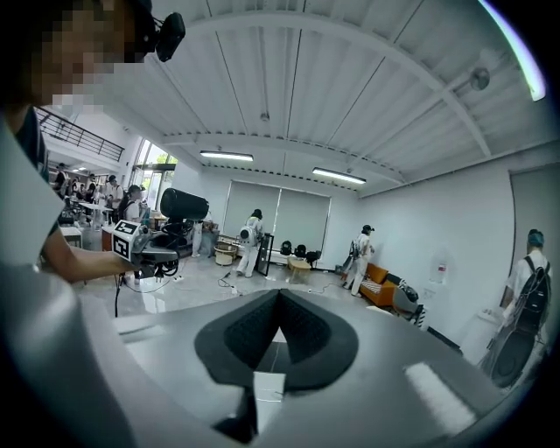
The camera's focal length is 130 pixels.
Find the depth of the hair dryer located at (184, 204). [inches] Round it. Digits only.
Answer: 10
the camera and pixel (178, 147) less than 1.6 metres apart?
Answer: no
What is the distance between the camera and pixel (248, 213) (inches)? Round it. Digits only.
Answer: 174
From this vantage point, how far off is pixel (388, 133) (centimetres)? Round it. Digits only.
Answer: 140
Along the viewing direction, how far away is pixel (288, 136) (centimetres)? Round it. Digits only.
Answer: 214
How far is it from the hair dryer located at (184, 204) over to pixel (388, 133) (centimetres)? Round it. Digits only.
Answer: 251
